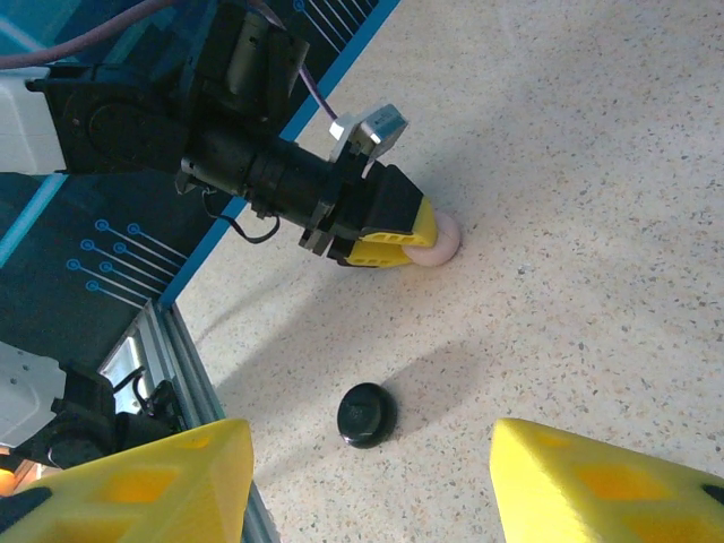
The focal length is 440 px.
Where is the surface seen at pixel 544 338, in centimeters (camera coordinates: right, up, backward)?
(11.9, -4.1, -29.1)

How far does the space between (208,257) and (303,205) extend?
394 millimetres

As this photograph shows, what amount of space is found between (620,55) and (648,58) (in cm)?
2.3

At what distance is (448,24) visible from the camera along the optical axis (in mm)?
549

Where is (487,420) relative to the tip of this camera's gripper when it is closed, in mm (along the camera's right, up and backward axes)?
(79, -60, -196)

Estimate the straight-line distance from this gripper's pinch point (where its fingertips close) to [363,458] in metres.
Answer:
0.262

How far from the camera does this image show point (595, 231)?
0.303 metres

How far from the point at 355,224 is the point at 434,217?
7.1 cm

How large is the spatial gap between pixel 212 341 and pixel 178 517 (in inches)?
20.45

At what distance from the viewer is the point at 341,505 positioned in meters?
0.328

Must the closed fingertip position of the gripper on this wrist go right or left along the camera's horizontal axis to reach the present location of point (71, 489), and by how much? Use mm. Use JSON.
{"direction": "left", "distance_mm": 44}

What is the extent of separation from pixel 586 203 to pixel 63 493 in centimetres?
33.7

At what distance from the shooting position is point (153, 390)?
0.563 m

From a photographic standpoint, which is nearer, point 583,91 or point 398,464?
point 398,464

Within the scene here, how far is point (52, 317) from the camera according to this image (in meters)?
0.669

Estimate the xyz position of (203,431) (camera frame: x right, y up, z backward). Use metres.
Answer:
(-0.030, -0.029, -0.083)

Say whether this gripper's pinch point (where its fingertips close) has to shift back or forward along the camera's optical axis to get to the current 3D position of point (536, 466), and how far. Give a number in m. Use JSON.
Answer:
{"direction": "back", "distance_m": 0.024}

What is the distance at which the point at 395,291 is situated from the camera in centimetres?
39.5

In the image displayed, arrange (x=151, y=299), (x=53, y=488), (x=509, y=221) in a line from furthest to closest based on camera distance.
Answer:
(x=151, y=299)
(x=509, y=221)
(x=53, y=488)

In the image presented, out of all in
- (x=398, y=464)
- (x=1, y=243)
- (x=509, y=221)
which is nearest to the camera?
(x=398, y=464)

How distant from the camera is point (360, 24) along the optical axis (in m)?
0.741

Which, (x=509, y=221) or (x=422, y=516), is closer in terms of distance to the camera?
(x=422, y=516)

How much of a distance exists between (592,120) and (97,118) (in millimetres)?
353

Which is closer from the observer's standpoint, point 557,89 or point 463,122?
point 557,89

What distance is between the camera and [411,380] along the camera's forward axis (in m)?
0.340

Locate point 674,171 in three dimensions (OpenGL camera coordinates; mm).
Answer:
(204, 69, -288)

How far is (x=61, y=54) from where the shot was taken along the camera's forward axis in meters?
0.258
